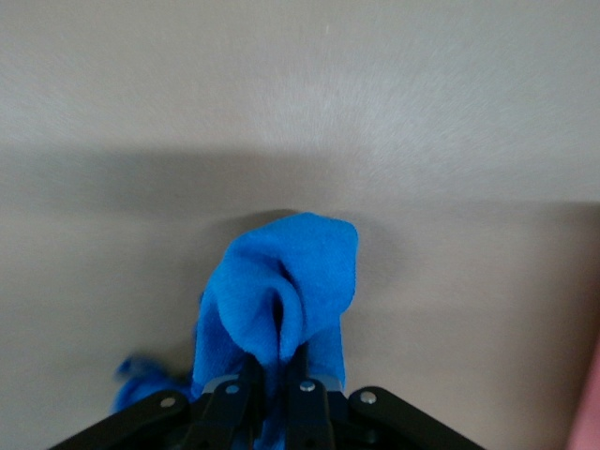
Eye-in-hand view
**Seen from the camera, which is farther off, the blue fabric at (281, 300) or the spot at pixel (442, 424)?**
I'd go with the blue fabric at (281, 300).

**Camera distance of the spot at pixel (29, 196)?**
17.0 centimetres, roughly.

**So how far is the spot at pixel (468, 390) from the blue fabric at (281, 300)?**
roughly 13.6 centimetres

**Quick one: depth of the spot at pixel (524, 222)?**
Approximately 18.1 centimetres.

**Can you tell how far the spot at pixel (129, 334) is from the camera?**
Estimated at 18.6 centimetres.

